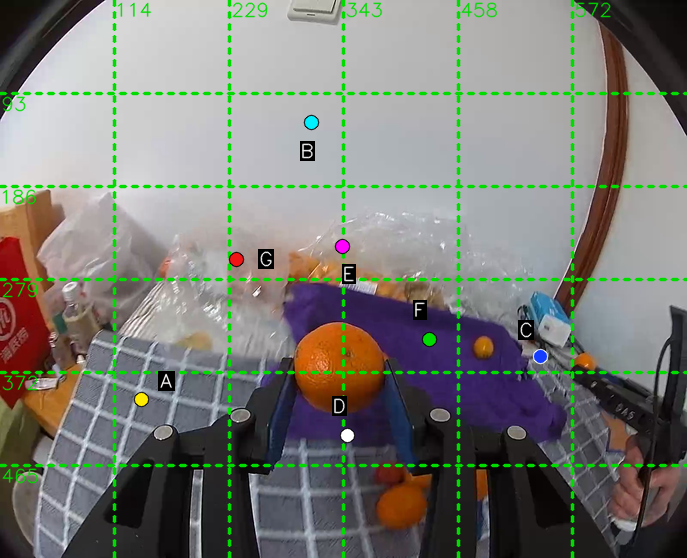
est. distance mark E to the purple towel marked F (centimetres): 20.0
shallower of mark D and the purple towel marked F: mark D
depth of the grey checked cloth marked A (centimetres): 18.9
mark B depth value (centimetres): 37.4
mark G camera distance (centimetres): 33.2
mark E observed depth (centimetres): 42.5
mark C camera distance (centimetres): 39.9
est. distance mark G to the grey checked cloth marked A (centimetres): 21.4
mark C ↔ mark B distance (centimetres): 60.3
